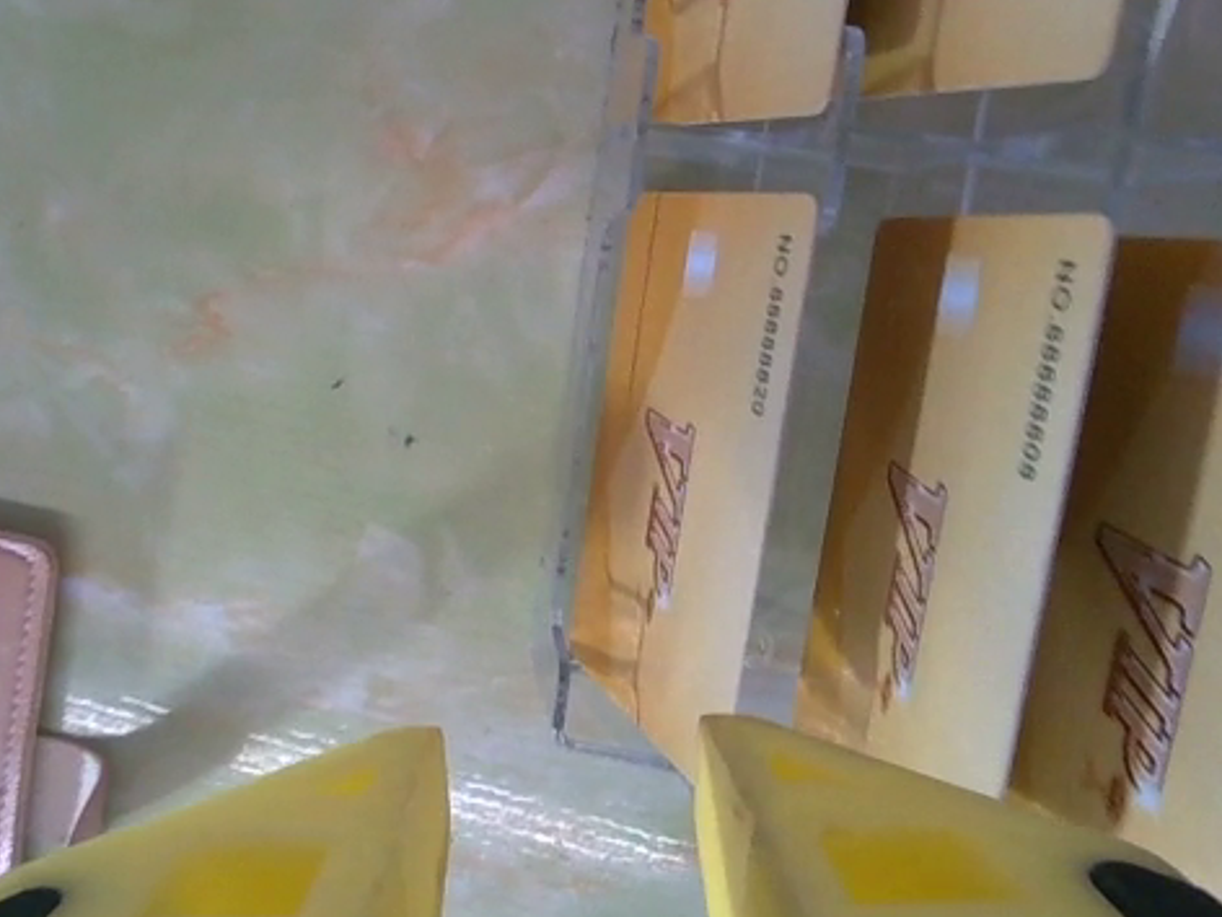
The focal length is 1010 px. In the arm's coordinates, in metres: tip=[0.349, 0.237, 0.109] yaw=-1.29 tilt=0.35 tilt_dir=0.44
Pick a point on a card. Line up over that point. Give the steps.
Card: pixel (713, 286)
Spot straight below the gripper: (593, 539)
Error right in the picture ≈ 0.020 m
Error up in the picture ≈ 0.043 m
Picture right, in the arm's axes = (cos(yaw), sin(yaw)) = (cos(-1.29), sin(-1.29)) = (0.277, -0.961)
Picture up, in the arm's axes = (-sin(yaw), cos(yaw)) = (0.961, 0.277)
Move = error right * picture right + error up * picture up = 0.020 * (0.277, -0.961) + 0.043 * (0.961, 0.277) = (0.047, -0.007) m
Target = tip + move = (0.349, 0.237) + (0.047, -0.007) = (0.396, 0.230) m
Length of the move = sqrt(0.047^2 + (-0.007)^2) = 0.048 m
Lined up already (within 0.02 m)? 0.048 >= 0.02, so no
